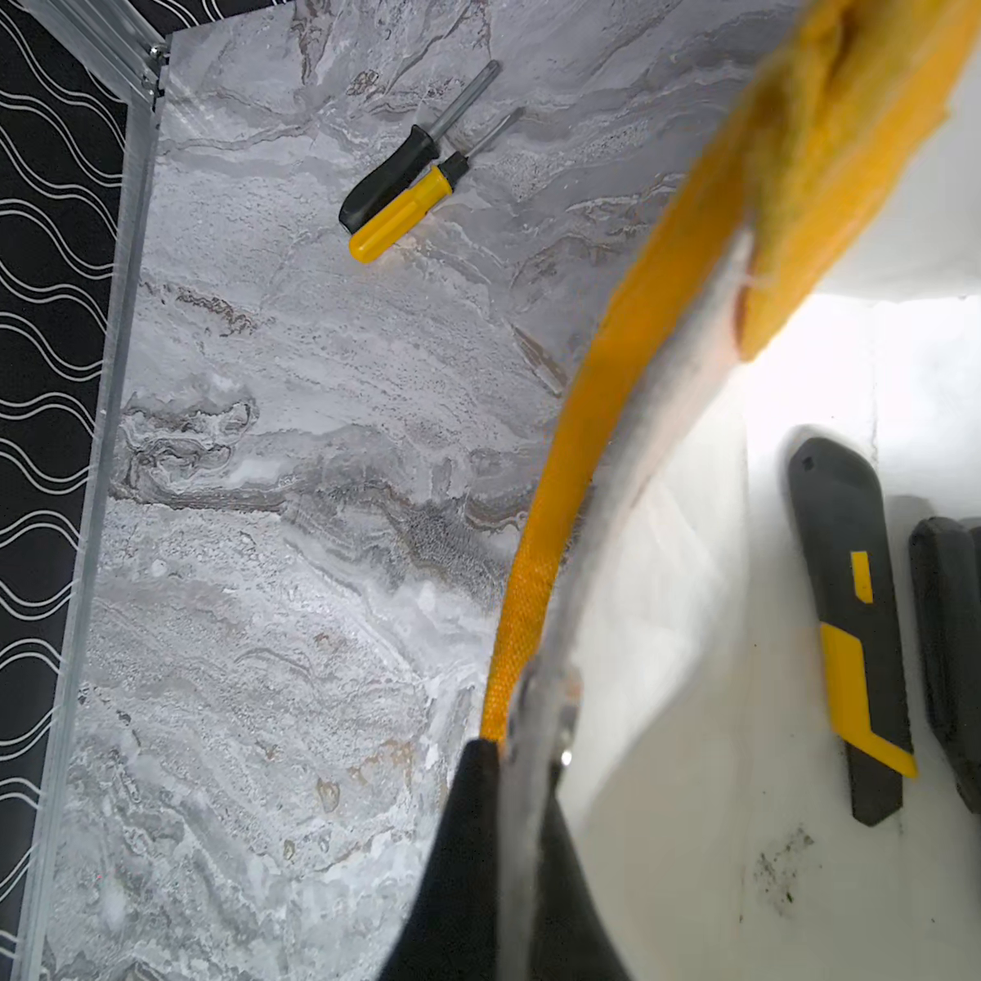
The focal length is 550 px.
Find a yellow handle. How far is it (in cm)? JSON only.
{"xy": [407, 209], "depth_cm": 34.6}
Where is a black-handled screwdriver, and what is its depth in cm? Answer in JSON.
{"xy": [407, 161], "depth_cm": 35.0}
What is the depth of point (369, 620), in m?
0.31
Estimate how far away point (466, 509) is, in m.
0.31
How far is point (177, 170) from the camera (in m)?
0.42
